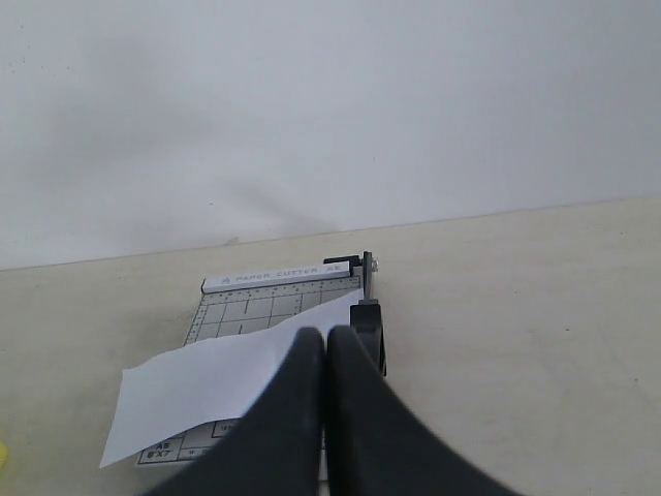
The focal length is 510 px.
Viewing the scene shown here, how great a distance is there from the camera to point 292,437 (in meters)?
0.073

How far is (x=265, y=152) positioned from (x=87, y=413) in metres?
0.343

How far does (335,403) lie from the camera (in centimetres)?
9.0

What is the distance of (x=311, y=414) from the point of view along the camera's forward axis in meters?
0.081

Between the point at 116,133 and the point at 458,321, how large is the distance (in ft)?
1.528

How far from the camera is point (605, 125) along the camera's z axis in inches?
23.25

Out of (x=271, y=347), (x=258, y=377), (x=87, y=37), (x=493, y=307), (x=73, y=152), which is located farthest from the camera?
(x=73, y=152)

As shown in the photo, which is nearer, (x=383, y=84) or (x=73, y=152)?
(x=383, y=84)

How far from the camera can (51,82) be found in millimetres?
615

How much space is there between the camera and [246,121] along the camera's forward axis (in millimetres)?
621

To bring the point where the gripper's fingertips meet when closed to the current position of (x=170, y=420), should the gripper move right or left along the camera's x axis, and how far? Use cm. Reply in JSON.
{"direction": "left", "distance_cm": 12.5}

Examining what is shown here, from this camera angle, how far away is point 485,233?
63.0 cm

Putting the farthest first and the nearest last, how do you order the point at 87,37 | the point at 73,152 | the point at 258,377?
1. the point at 73,152
2. the point at 87,37
3. the point at 258,377

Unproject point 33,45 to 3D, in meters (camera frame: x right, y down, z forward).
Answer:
(-0.336, -0.200, 0.594)

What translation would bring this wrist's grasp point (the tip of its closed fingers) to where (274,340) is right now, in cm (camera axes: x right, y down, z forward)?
(-4.8, 7.8, 35.4)

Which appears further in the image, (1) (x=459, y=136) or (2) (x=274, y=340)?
(1) (x=459, y=136)

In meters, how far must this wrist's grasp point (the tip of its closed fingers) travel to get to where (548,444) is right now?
0.338

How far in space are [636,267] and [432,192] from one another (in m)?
0.236

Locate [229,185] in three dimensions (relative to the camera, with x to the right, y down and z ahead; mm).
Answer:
(-126, -45, 670)

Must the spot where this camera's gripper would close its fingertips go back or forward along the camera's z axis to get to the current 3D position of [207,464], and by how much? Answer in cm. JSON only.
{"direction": "back", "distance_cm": 5.5}

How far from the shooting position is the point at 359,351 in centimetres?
10.4

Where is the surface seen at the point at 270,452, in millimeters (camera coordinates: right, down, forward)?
(-7, 31, 69)

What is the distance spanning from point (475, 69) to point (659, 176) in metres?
0.265

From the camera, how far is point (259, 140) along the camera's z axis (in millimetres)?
632

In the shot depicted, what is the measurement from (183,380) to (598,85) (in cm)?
52.7

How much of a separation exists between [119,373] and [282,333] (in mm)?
185

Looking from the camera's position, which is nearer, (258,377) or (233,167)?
(258,377)
